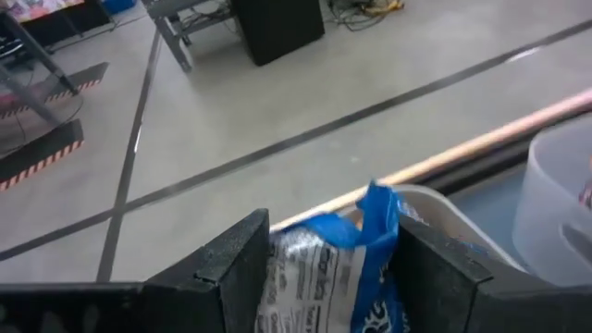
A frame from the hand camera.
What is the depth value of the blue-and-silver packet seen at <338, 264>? It's 0.08 meters away.
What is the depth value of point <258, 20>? It's 2.04 meters away.
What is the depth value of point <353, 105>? It's 1.68 meters away.
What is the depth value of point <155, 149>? It's 1.88 meters away.
